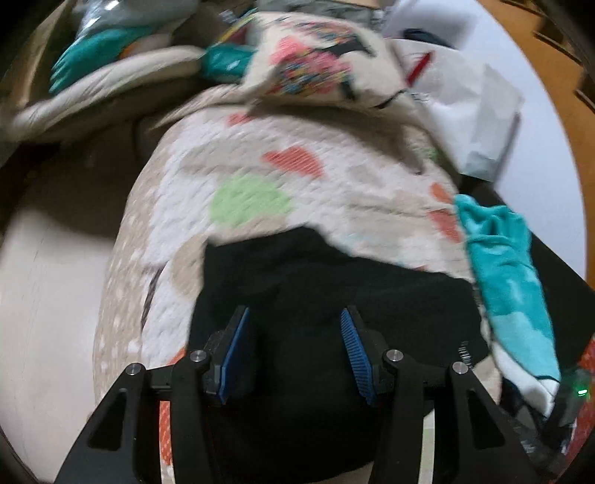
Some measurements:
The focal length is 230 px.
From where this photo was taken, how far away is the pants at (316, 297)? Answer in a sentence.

From where the picture was taken, the pants at (316, 297) is about 19.5 centimetres away.

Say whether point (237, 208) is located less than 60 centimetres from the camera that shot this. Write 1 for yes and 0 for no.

1

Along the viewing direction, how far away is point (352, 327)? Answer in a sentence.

In camera coordinates, point (352, 327) has a depth of 10.1 centimetres.

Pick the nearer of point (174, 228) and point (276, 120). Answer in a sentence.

Comparing point (174, 228) with point (276, 120), the nearer to the camera is point (174, 228).

